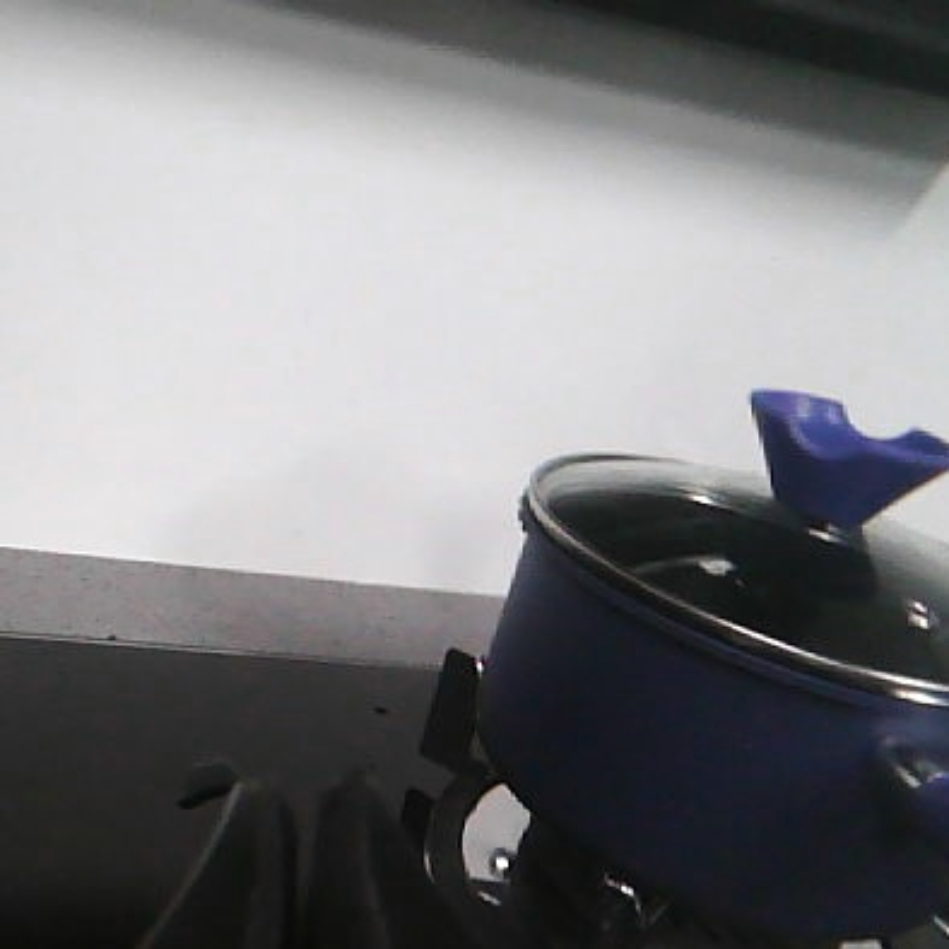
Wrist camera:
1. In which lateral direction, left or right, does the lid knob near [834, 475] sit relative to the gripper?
right
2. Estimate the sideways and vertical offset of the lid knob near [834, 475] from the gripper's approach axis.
right 0.151 m, down 0.032 m
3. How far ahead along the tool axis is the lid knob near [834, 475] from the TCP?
approx. 0.221 m
